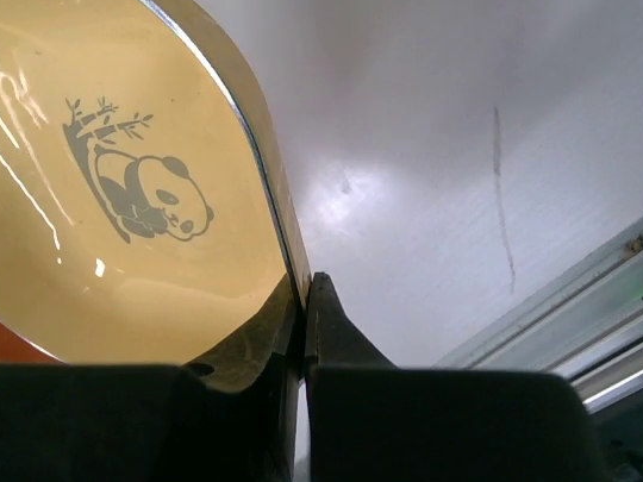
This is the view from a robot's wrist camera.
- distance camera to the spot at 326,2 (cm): 23.7
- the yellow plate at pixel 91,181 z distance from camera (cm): 17.5
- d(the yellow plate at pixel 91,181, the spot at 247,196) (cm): 6.4
